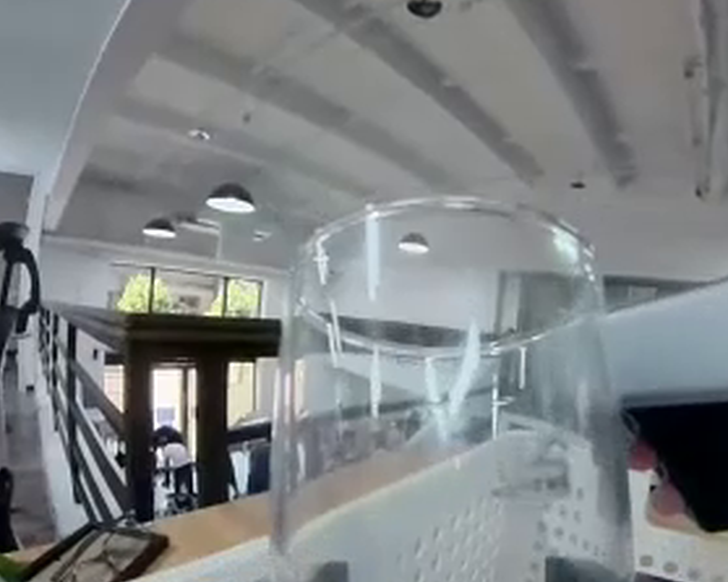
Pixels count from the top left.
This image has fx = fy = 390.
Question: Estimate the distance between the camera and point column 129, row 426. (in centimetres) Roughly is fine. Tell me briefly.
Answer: Approximately 66 cm.

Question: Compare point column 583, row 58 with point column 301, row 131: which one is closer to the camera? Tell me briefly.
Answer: Going with point column 583, row 58.

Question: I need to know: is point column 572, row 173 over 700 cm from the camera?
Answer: no

